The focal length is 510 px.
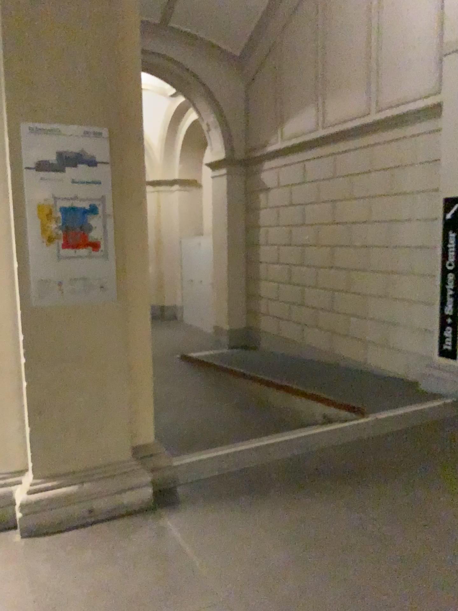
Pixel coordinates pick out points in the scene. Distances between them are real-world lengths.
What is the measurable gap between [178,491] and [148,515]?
0.27 metres

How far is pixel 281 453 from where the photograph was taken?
11.6 ft

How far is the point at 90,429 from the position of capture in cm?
284

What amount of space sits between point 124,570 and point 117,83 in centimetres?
247

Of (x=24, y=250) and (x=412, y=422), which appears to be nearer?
(x=24, y=250)

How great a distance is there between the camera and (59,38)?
252 cm

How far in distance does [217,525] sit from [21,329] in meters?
1.43

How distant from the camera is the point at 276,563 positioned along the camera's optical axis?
2395 millimetres

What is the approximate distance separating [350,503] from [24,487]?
1779 mm

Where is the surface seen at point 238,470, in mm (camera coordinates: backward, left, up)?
(-3303, -55, -1070)

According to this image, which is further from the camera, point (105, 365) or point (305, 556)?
point (105, 365)

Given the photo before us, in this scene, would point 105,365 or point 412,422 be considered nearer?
point 105,365

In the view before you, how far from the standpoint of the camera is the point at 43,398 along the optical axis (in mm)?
2689

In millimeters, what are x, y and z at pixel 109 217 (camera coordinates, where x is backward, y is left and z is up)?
(-2770, 648, 466)

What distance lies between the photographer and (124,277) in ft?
9.62

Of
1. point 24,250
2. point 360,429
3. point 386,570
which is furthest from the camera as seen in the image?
point 360,429

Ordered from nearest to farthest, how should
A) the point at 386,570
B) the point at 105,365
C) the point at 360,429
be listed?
the point at 386,570
the point at 105,365
the point at 360,429

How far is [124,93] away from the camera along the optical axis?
2.84 metres

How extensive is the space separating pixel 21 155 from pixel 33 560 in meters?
1.94

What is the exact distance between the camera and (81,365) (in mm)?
2768

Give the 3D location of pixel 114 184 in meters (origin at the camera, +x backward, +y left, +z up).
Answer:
(-2.83, 0.64, 0.66)

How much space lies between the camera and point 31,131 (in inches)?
98.6

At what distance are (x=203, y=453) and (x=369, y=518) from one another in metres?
1.13
